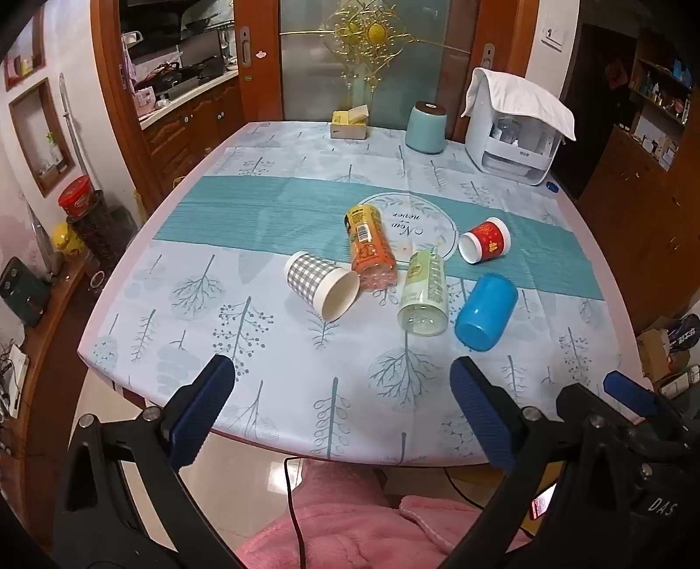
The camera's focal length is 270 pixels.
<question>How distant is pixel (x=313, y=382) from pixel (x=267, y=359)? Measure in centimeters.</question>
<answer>Around 6.7 cm, point to point.</answer>
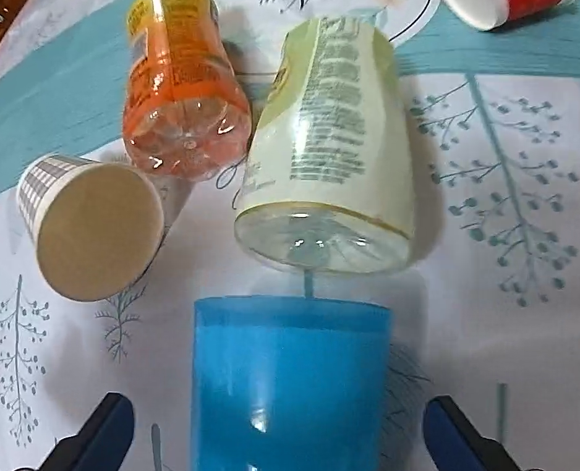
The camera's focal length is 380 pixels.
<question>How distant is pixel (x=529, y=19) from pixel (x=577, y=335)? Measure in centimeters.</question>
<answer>Around 20.3 cm, point to point.</answer>
